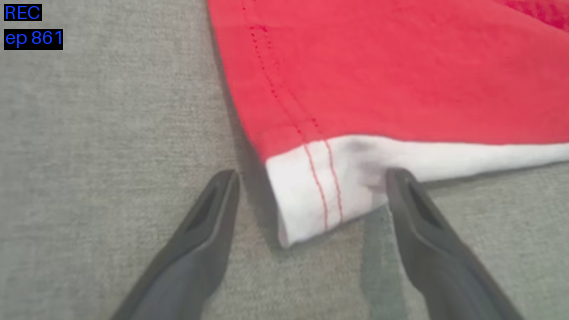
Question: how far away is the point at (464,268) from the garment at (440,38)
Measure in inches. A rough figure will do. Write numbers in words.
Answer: four inches

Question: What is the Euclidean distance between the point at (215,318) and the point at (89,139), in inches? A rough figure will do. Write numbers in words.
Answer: two inches

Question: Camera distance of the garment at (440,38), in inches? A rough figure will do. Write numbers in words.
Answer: six inches

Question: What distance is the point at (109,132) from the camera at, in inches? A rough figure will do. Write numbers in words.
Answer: four inches

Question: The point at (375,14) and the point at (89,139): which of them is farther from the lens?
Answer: the point at (375,14)

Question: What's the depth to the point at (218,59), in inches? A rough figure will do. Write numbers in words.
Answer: five inches

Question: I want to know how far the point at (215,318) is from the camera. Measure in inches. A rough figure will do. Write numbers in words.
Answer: three inches

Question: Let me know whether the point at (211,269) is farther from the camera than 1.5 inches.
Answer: yes

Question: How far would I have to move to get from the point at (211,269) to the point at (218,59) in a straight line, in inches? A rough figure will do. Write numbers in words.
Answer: three inches

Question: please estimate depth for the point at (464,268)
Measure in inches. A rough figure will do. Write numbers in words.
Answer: three inches

